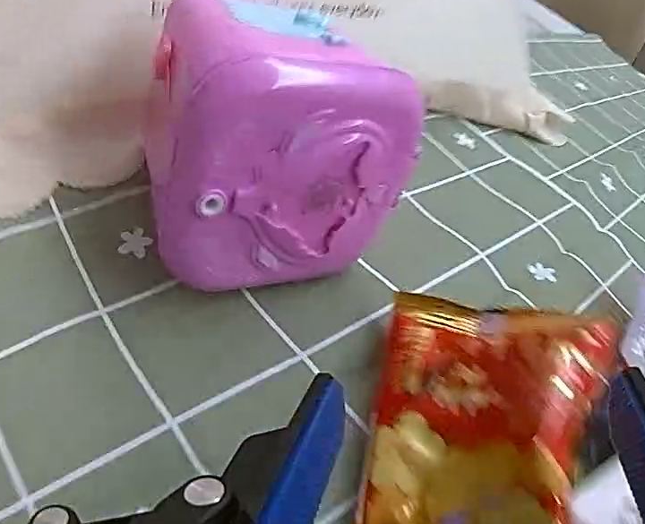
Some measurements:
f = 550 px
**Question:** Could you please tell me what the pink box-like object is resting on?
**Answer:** A green cloth with white lines

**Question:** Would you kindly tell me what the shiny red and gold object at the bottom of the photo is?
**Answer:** It is a shiny packet that looks like a snack bag.

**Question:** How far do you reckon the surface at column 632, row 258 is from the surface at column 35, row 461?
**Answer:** about 11.6 inches

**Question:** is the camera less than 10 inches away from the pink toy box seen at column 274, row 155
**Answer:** yep

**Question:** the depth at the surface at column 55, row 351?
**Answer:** about 6.3 inches

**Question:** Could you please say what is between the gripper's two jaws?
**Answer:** A red and gold packet

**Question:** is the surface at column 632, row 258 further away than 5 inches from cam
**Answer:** yep

